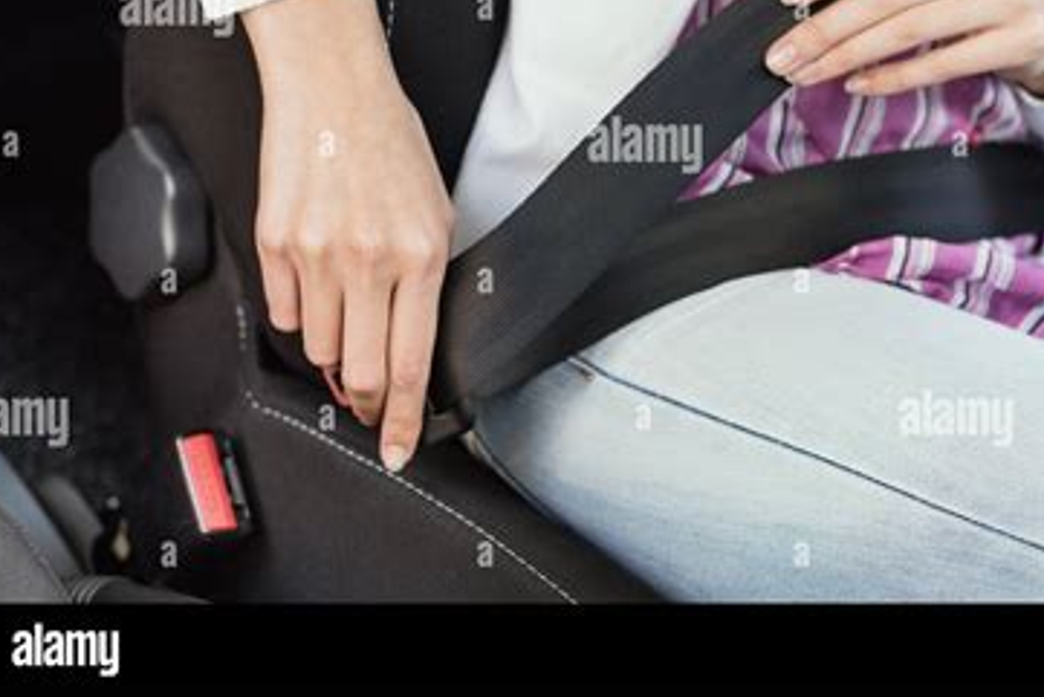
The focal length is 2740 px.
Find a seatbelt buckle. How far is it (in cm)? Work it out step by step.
Pixel: (215, 484)
Edges: (195, 432), (229, 539)
Size in the image = √((229 - 195)² + (539 - 432)²) = 112 px
True size ≈ 4.5 cm
Depth = focal length × true size / size in the image = 2740 × 4.5 / 112 = 110.1 cm
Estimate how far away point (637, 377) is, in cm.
103.9
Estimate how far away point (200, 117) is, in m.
1.07
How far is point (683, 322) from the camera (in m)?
1.04
